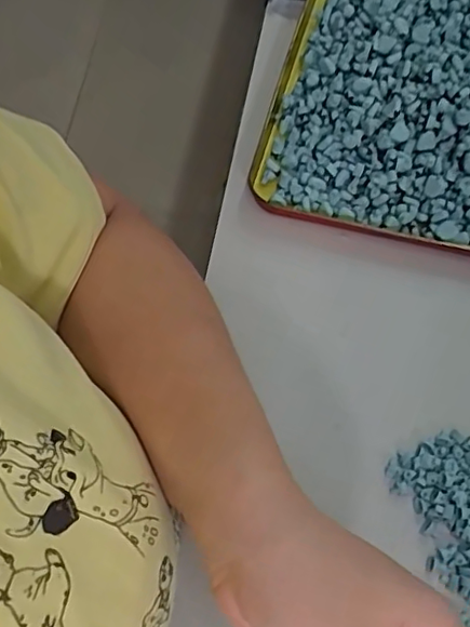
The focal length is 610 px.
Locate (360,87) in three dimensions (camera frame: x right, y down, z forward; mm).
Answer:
(79, -139, 402)

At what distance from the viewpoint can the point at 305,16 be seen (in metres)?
0.457

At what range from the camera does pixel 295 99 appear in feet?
1.375

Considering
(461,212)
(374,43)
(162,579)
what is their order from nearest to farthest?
(162,579), (461,212), (374,43)

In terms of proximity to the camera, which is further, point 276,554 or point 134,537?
point 134,537

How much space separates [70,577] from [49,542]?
0.015m

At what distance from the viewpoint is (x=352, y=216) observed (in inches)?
14.76

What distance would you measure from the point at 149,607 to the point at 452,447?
17.4cm

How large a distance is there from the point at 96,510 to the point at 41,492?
23mm

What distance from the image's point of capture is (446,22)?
420mm

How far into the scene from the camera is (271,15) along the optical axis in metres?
0.482

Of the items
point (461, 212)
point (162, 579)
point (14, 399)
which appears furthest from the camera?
point (461, 212)

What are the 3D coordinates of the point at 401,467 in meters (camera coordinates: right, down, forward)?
(0.087, 0.081, 0.308)

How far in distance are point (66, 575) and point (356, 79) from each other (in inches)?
13.47

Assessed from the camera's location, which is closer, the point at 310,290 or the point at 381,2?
the point at 310,290

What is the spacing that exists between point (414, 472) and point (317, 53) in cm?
29.2

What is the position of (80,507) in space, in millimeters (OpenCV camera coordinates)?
(-56, 70, 217)

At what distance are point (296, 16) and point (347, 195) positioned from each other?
16.9 cm

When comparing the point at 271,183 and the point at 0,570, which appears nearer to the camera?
the point at 0,570

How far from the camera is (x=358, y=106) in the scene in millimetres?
396

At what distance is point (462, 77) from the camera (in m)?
0.386

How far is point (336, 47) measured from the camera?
1.432 feet

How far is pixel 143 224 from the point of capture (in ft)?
1.120
